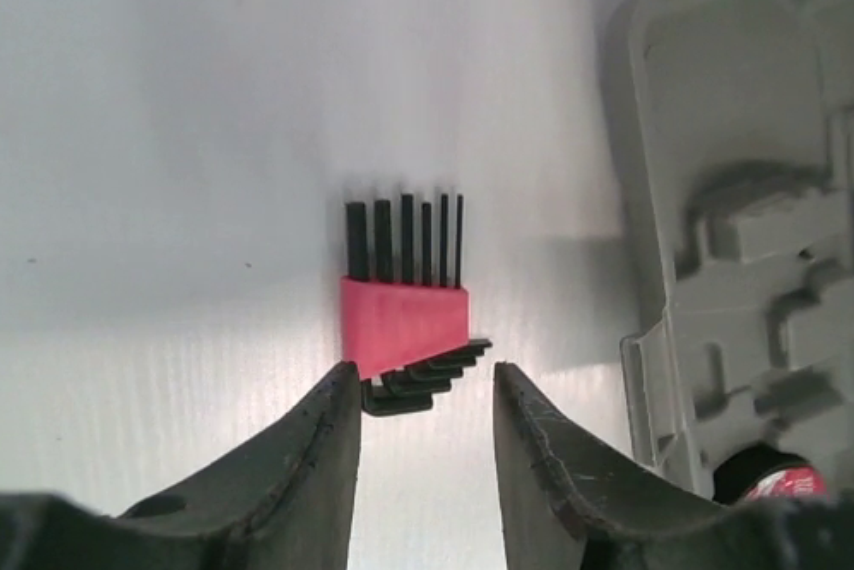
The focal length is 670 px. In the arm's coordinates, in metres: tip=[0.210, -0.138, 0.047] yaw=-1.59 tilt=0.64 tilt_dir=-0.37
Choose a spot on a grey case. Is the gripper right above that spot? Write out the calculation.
Grey case: pixel (738, 110)
Spot straight below the gripper: (397, 336)
Error right in the picture ≈ 0.103 m
Error up in the picture ≈ 0.058 m
Picture right, in the arm's axes = (cos(yaw), sin(yaw)) = (cos(-1.59), sin(-1.59)) = (-0.019, -1.000)
Picture up, in the arm's axes = (-sin(yaw), cos(yaw)) = (1.000, -0.019)
Move = error right × picture right + error up × picture up = 0.103 × (-0.019, -1.000) + 0.058 × (1.000, -0.019) = (0.056, -0.104) m
New position = tip + move = (0.210, -0.138) + (0.056, -0.104) = (0.266, -0.242) m
Length of the move = √(0.056² + (-0.104)²) = 0.118 m
Lined up (within 0.02 m)? 0.118 ≥ 0.02, so no
